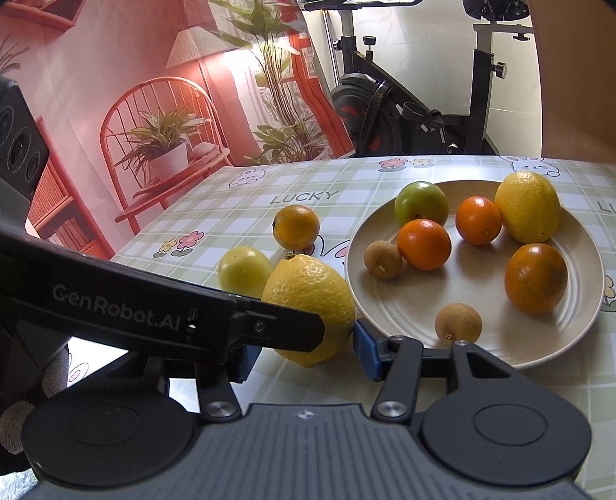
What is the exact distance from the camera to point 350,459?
4.2 centimetres

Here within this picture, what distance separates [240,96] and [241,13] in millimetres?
344

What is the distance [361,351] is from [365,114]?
1222mm

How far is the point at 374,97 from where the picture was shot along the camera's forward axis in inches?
40.10

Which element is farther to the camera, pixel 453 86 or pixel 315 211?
pixel 453 86

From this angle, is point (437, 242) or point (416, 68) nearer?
point (437, 242)

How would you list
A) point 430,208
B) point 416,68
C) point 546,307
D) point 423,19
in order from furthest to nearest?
point 416,68
point 423,19
point 430,208
point 546,307

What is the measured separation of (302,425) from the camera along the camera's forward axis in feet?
0.17

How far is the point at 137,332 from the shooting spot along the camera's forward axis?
0.201ft

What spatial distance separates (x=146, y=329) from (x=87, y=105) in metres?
0.93

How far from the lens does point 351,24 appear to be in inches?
35.86

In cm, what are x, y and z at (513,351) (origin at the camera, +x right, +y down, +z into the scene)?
(11.6, 5.7, 12.6)

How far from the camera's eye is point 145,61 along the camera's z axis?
65.6 centimetres

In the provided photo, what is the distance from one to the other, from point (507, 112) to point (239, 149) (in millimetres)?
1069

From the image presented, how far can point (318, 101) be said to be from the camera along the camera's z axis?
113.1 cm

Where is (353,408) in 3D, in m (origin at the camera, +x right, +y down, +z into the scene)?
(0.010, 0.035, 0.057)

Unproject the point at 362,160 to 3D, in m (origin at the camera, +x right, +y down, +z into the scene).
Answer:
(0.083, -0.136, 0.423)

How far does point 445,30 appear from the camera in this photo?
88.1 centimetres

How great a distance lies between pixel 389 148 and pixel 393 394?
123.6 cm

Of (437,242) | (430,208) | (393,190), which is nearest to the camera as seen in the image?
(437,242)

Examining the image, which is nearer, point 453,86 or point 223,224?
point 223,224

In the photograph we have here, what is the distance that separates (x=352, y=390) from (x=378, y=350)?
0.236 ft

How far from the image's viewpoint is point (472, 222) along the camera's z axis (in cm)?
19.2
